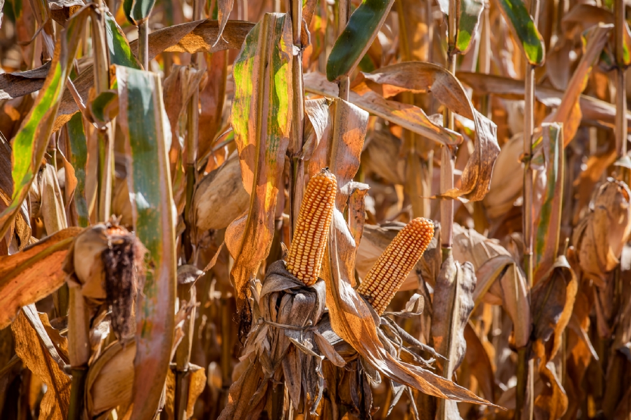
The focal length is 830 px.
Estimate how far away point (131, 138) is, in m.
1.00
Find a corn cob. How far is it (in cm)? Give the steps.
Position in the image: (313, 227)
Endpoints: (301, 279), (326, 168)
Span in the image = sqrt((326 - 301)**2 + (279 - 168)**2) = 114 px
True span ~ 15.7 cm
Distance from the camera = focal length * true span / span in the image = 830 * 15.7 / 114 = 114.3 cm
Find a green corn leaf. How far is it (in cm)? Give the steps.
Position in the image: (259, 137)
Endpoints: (240, 302), (271, 13)
Span in the image = sqrt((271 - 240)**2 + (302 - 13)**2) = 291 px
True span ~ 42.5 cm
Distance from the camera = focal length * true span / span in the image = 830 * 42.5 / 291 = 121.2 cm
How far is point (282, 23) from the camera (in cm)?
120.5
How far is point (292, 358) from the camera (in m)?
1.21
